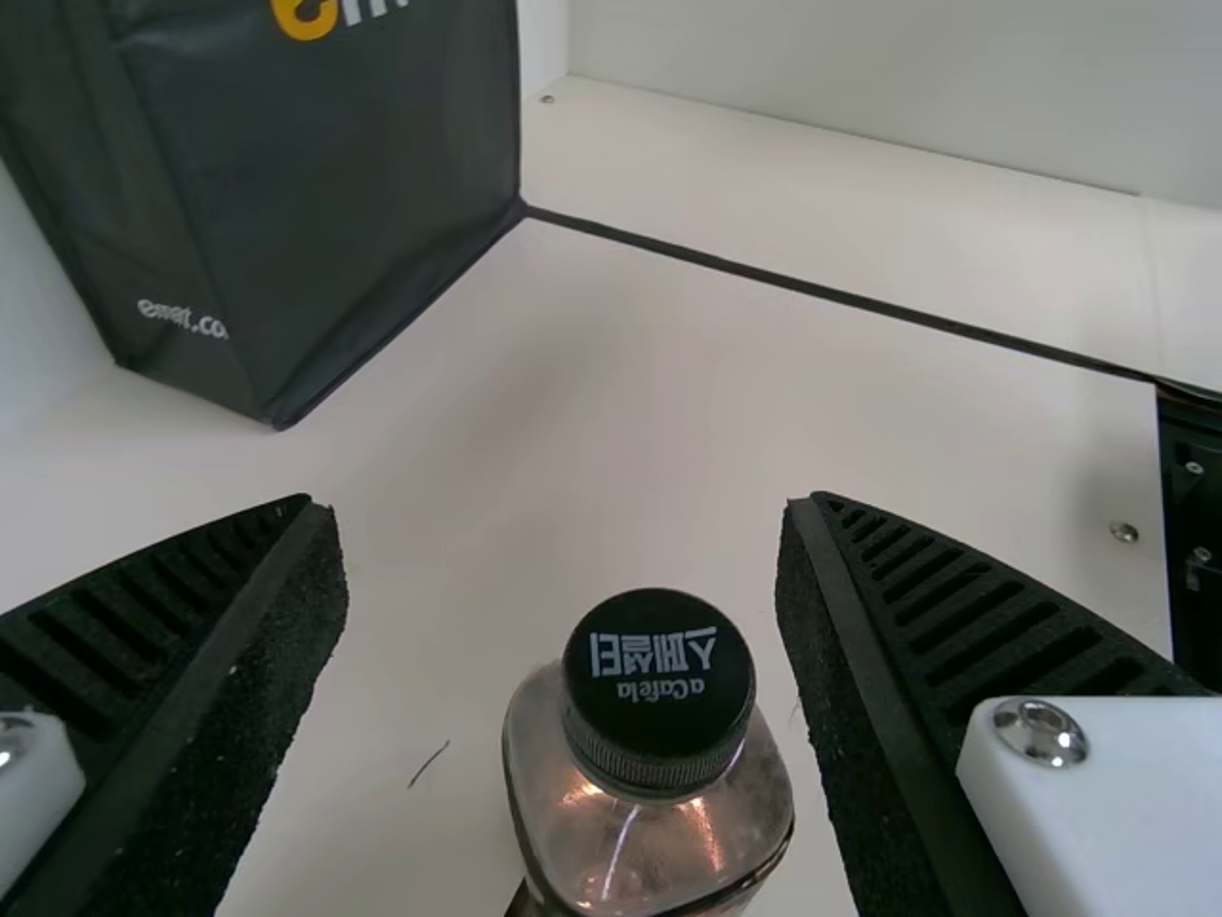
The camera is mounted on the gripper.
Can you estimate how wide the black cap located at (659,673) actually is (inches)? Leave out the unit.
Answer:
1.4
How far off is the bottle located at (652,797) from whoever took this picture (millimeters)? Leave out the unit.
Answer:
146
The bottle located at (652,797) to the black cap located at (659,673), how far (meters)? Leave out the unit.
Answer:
0.024
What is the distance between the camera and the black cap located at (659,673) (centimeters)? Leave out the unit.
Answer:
14.7
